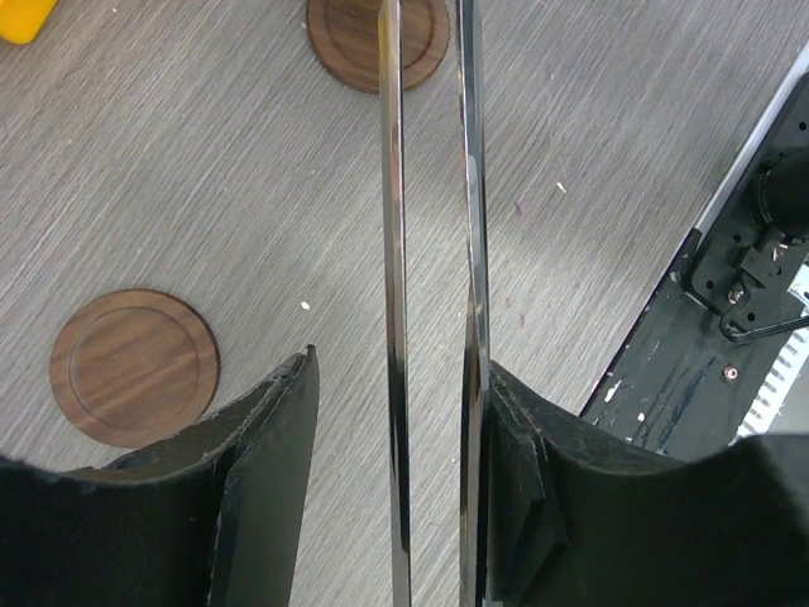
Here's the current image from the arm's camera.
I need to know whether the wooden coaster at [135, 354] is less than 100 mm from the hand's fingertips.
no
